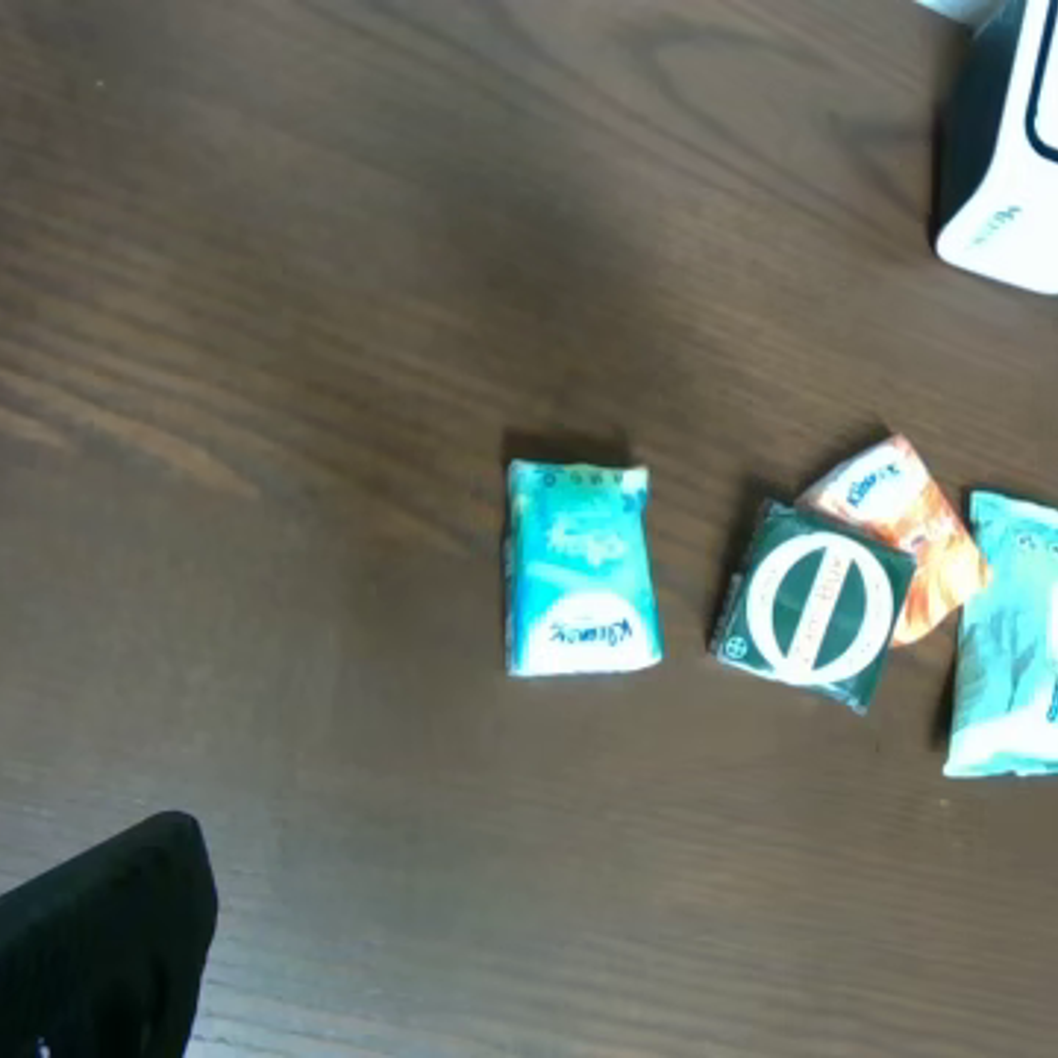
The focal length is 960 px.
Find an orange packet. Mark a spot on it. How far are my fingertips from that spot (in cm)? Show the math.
Where the fingertips would meet: at (657, 868), depth ≈ 9.5 cm
Orange packet: at (877, 495), depth ≈ 38.9 cm
Forward = object depth − fingertip depth = 38.9 − 9.5 = 29.4 cm
Right of the fingertips ≈ 8.6 cm
Down from the fingertips ≈ -4.8 cm
Total distance = √(forward² + right² + down²) = √(29.4² + 8.6² + (-4.8)²) = 31.0 cm
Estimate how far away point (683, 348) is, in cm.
40.4
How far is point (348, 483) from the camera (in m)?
0.344
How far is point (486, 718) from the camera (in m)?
0.342
